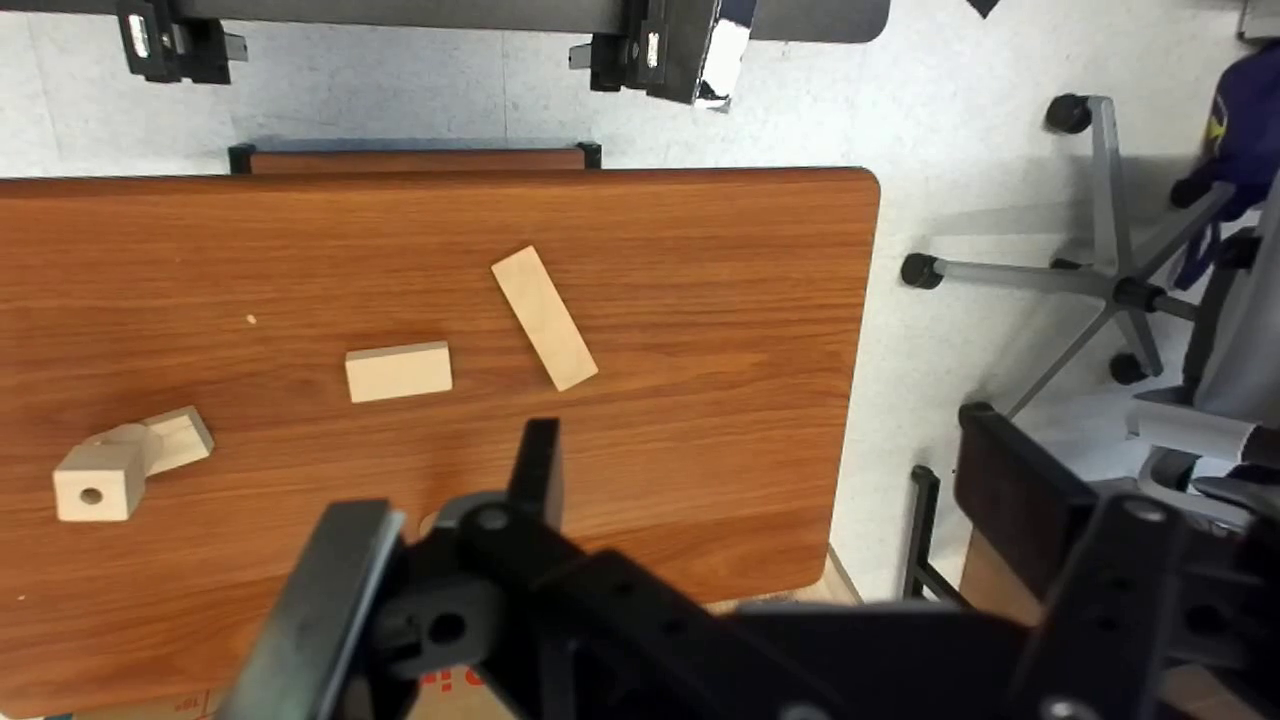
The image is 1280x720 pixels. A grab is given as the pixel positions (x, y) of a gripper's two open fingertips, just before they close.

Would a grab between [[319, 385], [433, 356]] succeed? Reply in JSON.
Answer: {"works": false, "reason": "finger_hits_object"}

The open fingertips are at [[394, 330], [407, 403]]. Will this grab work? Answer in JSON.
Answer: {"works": true}

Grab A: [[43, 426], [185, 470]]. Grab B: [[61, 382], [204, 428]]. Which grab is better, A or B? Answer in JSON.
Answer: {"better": "A", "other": "misses"}

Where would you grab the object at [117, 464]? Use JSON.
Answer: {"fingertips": [[39, 440], [181, 490]]}

